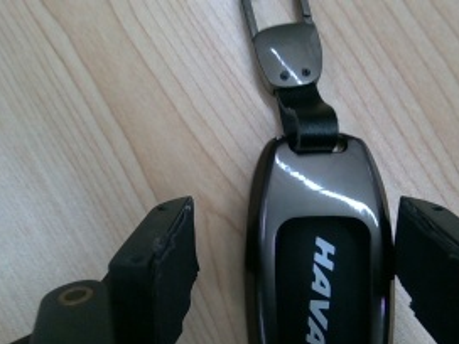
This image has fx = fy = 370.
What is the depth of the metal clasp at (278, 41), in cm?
11.2
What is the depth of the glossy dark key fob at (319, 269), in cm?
8.9
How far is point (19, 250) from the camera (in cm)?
11.3
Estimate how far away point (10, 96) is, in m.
0.117
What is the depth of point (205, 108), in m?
0.118
